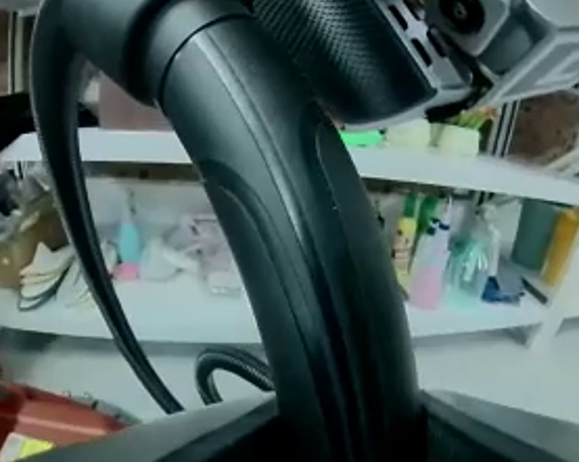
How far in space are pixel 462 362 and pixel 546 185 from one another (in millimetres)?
600

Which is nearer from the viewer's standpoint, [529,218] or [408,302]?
[408,302]

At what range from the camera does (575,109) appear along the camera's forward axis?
3.910 feet

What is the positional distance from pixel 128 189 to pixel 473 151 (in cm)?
127.2

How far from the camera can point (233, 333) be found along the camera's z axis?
75.7cm

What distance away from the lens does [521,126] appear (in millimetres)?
1245

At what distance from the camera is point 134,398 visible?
0.73 meters

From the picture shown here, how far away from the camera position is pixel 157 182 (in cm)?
125.7

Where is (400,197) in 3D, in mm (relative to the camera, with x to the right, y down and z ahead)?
(479, -149, 1317)

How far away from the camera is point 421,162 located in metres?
0.61

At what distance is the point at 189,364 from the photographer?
839 millimetres

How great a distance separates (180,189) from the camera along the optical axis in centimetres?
125.6

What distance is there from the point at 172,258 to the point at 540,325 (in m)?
1.18

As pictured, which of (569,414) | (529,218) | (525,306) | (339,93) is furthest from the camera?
(529,218)

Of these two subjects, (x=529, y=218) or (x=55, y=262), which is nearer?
(x=55, y=262)

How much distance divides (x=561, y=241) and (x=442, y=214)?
0.53 metres

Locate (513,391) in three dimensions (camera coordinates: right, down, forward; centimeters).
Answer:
(65.0, 49.0, 73.1)

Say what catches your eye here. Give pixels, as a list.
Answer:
- curved handle [299, 228]
